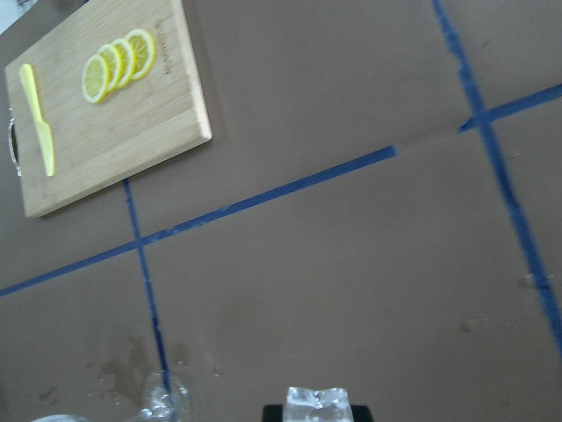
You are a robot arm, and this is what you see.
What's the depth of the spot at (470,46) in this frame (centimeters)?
The depth is 33.3 centimeters.
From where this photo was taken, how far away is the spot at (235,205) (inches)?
About 17.1 inches.
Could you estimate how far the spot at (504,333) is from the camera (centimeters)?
It's about 31.5 centimeters away.
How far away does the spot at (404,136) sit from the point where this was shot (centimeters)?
About 35.5 centimeters from the camera.
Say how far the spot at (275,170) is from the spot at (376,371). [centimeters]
About 21.1 centimeters.
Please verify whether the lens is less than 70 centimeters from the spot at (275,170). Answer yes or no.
Yes.
